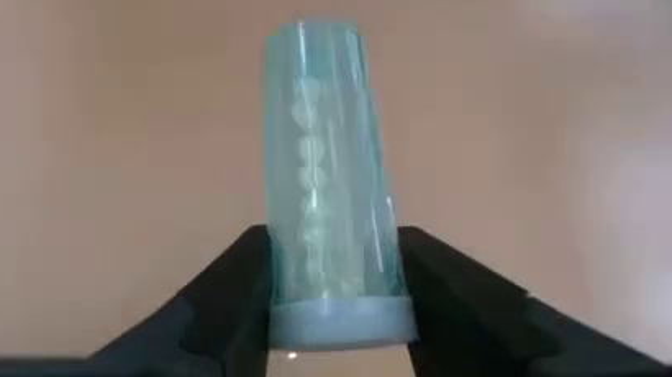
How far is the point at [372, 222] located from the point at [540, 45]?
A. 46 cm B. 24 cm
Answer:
B
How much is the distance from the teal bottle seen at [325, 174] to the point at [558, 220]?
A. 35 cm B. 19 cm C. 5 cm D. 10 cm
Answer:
B
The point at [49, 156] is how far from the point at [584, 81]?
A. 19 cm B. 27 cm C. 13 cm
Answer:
B
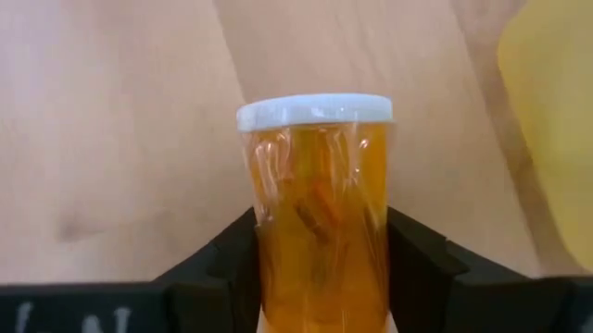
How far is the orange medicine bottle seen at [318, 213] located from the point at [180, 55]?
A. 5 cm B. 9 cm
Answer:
B
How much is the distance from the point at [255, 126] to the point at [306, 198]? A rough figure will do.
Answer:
2 cm
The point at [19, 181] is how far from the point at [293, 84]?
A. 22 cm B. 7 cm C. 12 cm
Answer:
C
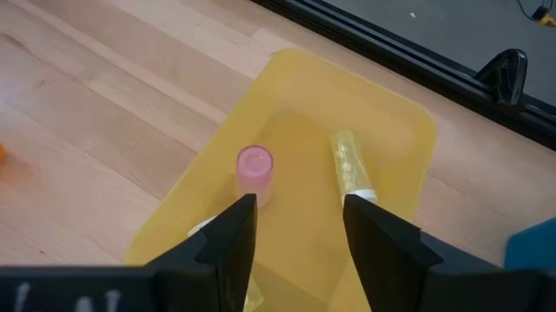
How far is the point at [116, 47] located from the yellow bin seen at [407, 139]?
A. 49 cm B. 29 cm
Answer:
B
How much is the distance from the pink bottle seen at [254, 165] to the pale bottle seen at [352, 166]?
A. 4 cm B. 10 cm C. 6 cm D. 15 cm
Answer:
B
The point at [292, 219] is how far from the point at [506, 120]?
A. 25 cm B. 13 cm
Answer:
A
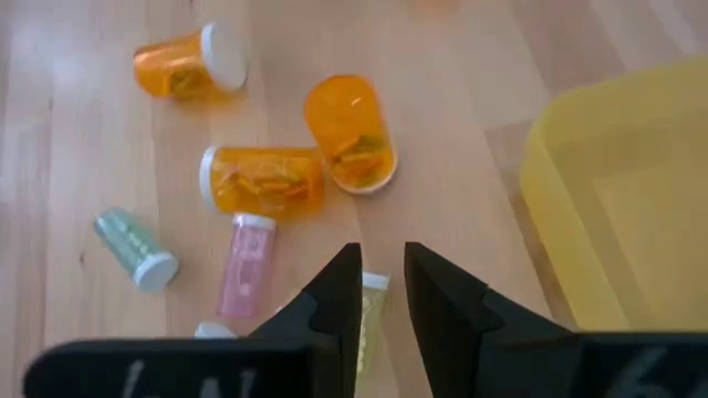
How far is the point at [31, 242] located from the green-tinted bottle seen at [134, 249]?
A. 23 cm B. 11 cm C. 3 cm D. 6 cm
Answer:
B
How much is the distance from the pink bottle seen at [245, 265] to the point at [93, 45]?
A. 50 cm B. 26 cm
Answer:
B
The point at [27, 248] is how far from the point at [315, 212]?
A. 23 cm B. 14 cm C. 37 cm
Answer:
A
